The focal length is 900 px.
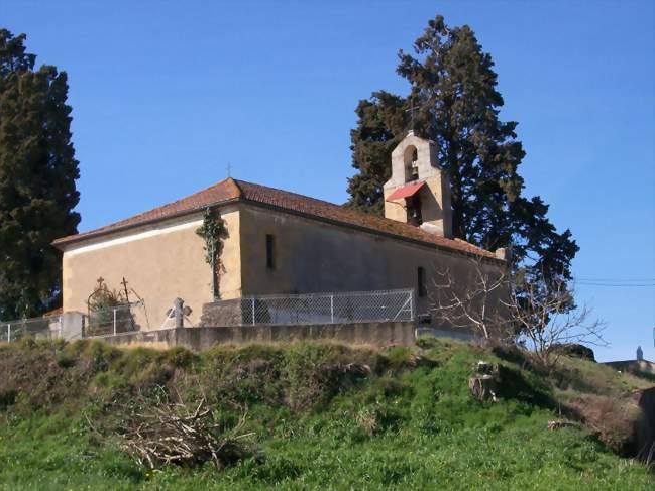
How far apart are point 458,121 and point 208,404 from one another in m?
28.8

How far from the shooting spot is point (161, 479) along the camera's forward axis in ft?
55.1

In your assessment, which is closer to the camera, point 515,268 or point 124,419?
point 124,419

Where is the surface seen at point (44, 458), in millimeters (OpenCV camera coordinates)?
(-5983, 4509, 19059)

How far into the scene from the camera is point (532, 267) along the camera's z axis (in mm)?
44349

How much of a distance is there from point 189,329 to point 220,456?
7635 millimetres

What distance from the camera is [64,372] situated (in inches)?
939

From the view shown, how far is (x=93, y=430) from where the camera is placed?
2068cm

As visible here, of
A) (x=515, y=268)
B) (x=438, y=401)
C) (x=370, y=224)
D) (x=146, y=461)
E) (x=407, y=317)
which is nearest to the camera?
(x=146, y=461)

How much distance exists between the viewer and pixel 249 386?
22280mm

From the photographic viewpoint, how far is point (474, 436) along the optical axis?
2025 centimetres

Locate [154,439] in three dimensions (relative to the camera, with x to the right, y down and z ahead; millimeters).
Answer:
(-3474, 3901, 18123)

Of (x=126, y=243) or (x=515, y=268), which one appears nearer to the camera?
(x=126, y=243)

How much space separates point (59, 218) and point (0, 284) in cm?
375

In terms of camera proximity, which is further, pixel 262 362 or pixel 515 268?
pixel 515 268

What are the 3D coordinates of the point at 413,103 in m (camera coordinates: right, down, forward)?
(4.58, -7.59, 48.03)

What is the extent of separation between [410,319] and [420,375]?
3.26 m

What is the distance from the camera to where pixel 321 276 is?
2980 centimetres

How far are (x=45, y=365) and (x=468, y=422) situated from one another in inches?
445

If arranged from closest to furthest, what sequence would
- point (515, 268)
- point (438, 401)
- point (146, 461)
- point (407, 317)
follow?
1. point (146, 461)
2. point (438, 401)
3. point (407, 317)
4. point (515, 268)

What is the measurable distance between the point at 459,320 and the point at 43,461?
19395 millimetres

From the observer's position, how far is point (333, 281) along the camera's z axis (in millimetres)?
30234

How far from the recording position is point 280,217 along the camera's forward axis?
28.6 metres
